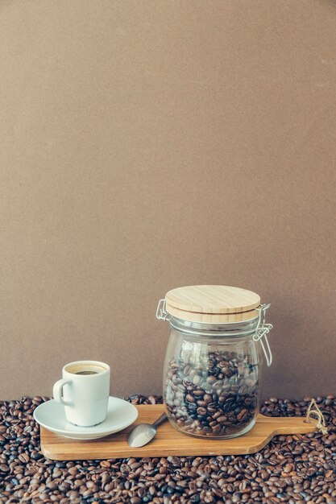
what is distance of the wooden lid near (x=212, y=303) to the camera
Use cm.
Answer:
91.1
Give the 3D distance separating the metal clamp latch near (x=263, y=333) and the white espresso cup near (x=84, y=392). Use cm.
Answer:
21.5
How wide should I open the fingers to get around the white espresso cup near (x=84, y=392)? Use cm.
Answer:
6.3
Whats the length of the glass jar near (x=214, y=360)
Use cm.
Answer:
17.2
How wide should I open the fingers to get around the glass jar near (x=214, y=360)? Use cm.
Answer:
11.9
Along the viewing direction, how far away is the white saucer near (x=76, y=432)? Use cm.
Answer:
90.6
